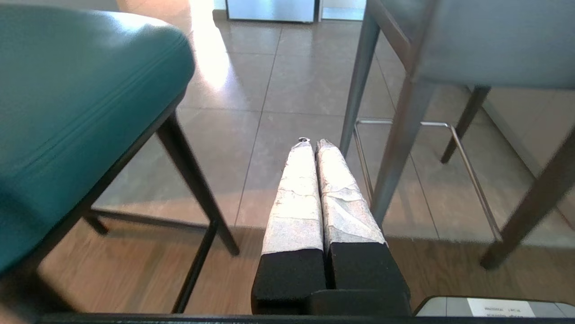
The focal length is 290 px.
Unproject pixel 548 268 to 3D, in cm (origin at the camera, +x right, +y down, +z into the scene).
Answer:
(71.1, 27.7, 79.1)

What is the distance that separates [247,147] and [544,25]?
0.907 meters

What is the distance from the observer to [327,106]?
1336mm

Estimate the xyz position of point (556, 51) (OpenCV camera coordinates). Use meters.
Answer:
(0.363, -0.156, 0.391)

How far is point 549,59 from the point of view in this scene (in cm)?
39.9

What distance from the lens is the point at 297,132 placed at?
1202 millimetres

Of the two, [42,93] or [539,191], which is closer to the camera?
[42,93]

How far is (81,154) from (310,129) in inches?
40.33

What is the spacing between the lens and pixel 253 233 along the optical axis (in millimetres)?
858

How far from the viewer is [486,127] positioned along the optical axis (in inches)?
48.58

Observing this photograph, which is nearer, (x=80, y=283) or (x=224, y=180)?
(x=80, y=283)

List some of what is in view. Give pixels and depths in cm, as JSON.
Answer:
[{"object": "teal stool", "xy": [80, 99], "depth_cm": 24.6}]

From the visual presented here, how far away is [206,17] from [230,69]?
33.27 inches

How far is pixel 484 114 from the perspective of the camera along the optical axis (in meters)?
1.299

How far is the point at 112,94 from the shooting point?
10.64 inches

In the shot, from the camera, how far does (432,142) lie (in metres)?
1.165

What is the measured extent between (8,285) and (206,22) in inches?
86.64

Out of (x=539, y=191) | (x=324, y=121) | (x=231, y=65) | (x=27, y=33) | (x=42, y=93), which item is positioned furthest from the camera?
(x=231, y=65)
